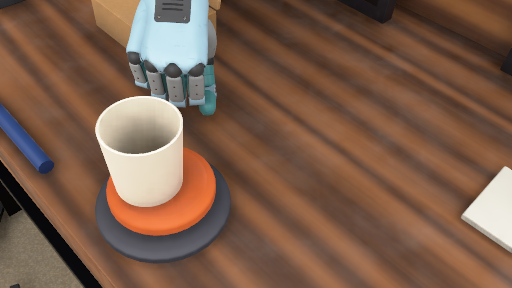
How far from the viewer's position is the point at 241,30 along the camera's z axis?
2.123 feet

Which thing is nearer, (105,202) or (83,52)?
(105,202)

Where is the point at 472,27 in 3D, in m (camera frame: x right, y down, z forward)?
(0.296, -0.159, 0.649)

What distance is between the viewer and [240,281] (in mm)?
395

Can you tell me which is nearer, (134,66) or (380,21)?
(134,66)

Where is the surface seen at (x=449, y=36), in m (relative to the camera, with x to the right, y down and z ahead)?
(0.271, -0.150, 0.665)

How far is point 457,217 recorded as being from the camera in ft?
1.48

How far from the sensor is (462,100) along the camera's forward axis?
57.1cm

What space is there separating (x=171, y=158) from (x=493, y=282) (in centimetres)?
29.2

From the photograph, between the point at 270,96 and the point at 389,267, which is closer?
the point at 389,267

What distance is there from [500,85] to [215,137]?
36.7 centimetres

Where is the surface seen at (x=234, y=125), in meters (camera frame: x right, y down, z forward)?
(-0.024, -0.020, 0.521)

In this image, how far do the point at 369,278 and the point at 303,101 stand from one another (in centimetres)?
22.6

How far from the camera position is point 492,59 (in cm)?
63.3

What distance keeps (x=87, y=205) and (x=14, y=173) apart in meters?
0.12

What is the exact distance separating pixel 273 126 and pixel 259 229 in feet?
0.44

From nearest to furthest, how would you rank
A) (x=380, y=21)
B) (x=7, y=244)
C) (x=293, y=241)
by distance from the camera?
(x=293, y=241), (x=380, y=21), (x=7, y=244)

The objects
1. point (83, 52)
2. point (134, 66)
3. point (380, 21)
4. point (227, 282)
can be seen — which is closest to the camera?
point (227, 282)

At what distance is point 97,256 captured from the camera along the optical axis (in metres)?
0.40

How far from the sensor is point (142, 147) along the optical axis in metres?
0.42

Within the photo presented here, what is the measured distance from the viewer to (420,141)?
0.52 m

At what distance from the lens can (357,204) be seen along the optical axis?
456mm

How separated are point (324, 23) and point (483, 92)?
22.9 cm
